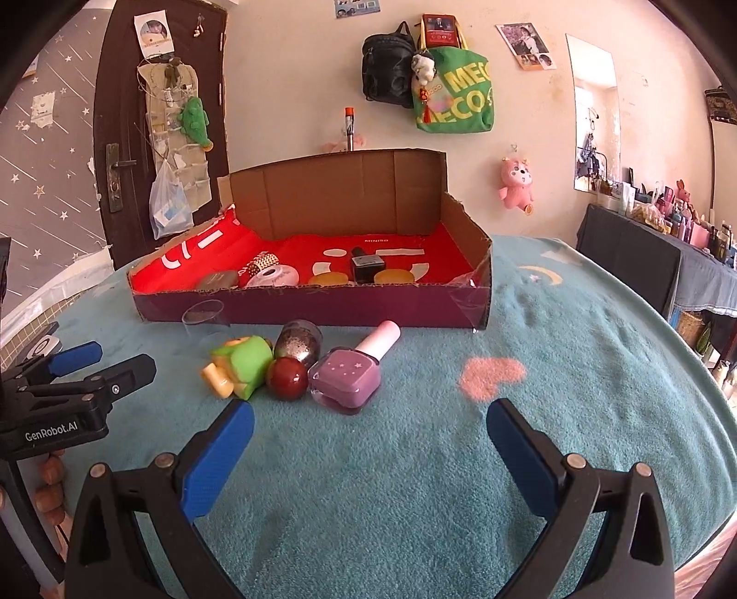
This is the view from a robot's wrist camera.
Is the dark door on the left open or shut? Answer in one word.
Shut
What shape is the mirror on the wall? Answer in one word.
Rectangular
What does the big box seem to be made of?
Cardboard
How far does the point at (190, 190) lie from the point of view of this shot (millimetres)? Number only.
954
